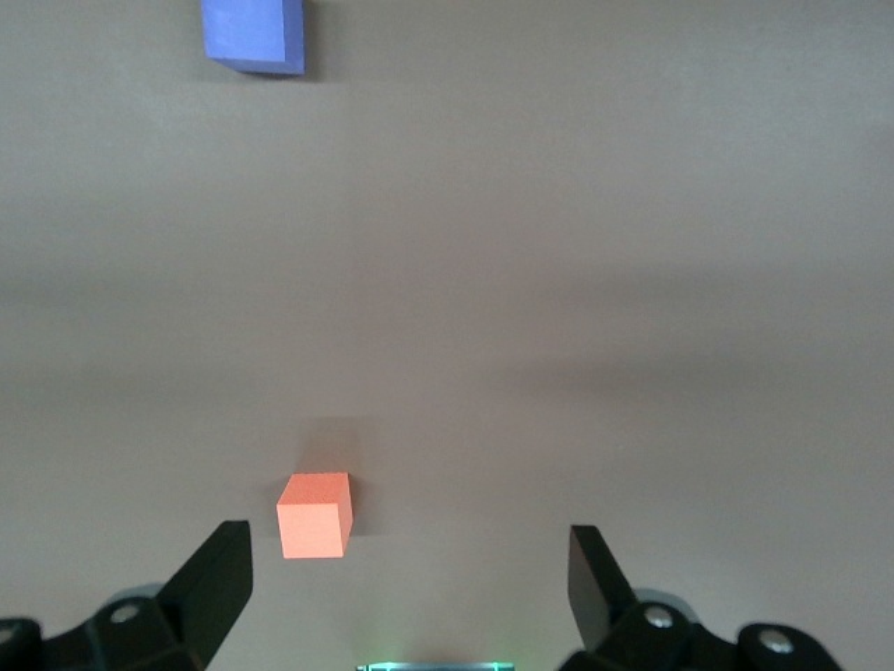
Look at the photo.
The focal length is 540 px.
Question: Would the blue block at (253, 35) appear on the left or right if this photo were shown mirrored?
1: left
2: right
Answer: 2

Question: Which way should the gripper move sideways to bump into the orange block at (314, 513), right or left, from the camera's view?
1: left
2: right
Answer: 1

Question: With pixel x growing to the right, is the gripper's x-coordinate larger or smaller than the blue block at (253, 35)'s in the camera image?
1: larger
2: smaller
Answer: 1

